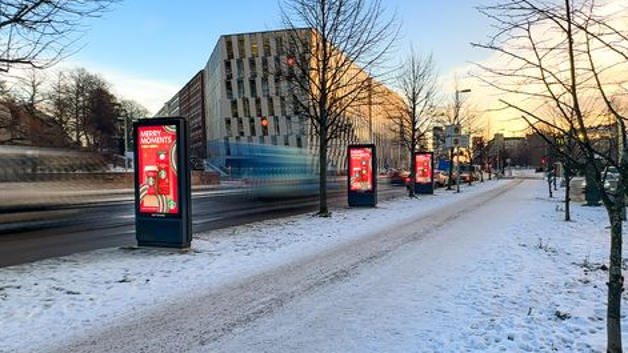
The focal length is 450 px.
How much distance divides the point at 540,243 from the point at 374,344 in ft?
23.0

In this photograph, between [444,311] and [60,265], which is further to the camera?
[60,265]

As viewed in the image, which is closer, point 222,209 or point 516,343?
point 516,343

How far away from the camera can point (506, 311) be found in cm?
537

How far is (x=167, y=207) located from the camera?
9.91 m

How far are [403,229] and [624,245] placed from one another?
5.37m

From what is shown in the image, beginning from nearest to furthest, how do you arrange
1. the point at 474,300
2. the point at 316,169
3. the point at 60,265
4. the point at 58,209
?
1. the point at 474,300
2. the point at 60,265
3. the point at 58,209
4. the point at 316,169

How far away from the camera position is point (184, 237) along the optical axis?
9.81 metres

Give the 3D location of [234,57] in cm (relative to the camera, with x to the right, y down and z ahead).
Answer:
(-1317, -1954, 7624)

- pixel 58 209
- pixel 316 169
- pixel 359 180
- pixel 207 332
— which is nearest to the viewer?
pixel 207 332

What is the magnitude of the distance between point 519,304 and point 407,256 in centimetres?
345

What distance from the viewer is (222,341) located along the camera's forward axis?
462 cm

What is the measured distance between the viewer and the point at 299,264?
8.45 meters

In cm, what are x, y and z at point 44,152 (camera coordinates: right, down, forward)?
(-901, -78, 1547)

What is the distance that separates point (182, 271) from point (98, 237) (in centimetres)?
559

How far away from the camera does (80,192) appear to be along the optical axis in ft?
58.4

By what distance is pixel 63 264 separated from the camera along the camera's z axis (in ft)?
28.0

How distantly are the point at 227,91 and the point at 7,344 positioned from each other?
74.7 m

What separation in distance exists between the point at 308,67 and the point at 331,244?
9.93 metres

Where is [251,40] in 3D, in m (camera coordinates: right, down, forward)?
(-10.07, -21.90, 74.57)

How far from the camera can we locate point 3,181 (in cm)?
1382

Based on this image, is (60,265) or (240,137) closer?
(60,265)

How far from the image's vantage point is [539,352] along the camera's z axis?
4.14m
